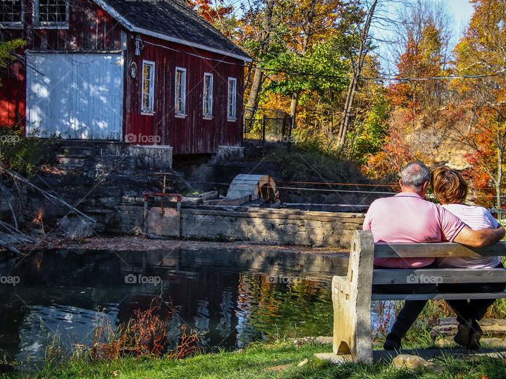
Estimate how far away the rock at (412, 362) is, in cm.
472.7
